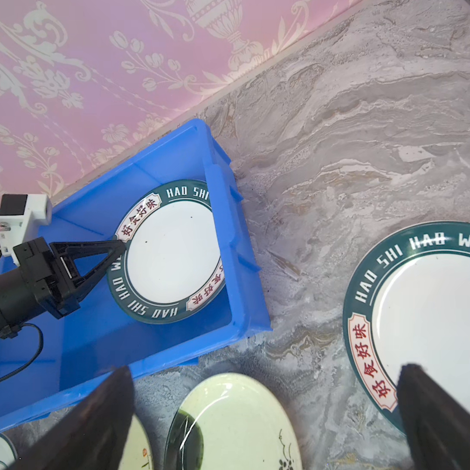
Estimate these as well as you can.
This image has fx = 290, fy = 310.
Of the lettered plate @ [165, 277] and the cream plate @ [231, 438], the one closer to the gripper's fingertips is the cream plate.
Distance from the claw tips to the blue plastic bin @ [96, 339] is estimated at 41.6 centimeters.
